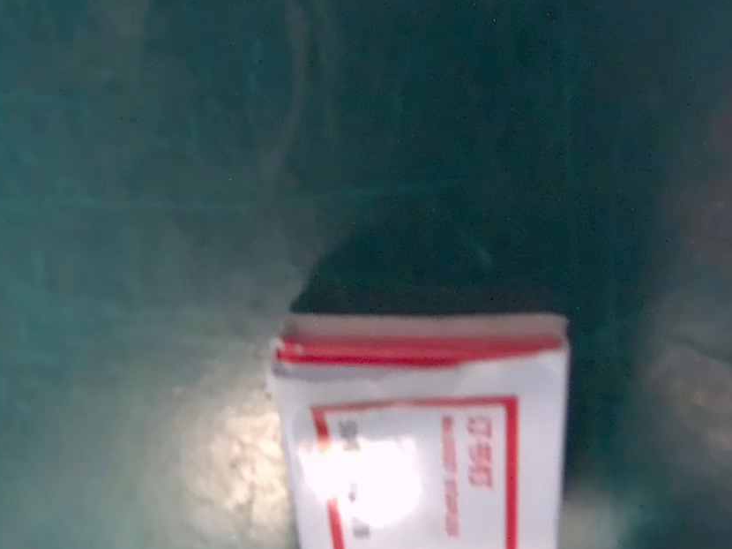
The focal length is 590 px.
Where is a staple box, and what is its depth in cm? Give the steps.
Position in the image: (431, 528)
Opposite edges: (294, 515), (559, 527)
Span in the image = √((559 - 294)² + (527 - 515)²) = 265 px
Actual span ≈ 3.7 cm
Depth = focal length × actual span / span in the image = 590 × 3.7 / 265 = 8.2 cm
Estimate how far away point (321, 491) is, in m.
0.081
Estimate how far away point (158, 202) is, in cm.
7.9
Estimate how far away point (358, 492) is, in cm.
8.0
